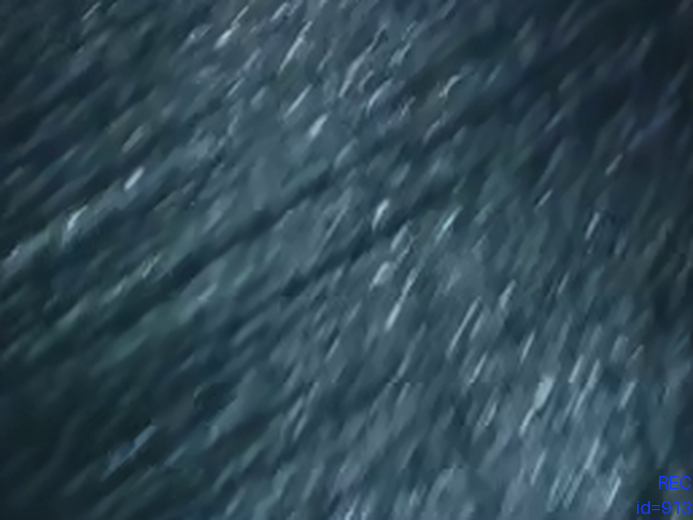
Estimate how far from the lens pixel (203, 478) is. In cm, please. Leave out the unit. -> 42.0
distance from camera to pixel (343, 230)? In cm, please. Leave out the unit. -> 43.8
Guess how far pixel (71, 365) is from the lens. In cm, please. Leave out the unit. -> 43.1
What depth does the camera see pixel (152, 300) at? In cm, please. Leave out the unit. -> 43.5
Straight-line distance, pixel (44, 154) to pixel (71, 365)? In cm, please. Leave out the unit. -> 5.9
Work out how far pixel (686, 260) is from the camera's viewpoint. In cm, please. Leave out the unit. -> 42.9
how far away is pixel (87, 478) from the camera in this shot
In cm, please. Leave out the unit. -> 42.2
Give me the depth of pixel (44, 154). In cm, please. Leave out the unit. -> 44.8
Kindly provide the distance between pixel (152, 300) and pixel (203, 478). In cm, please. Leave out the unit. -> 5.0
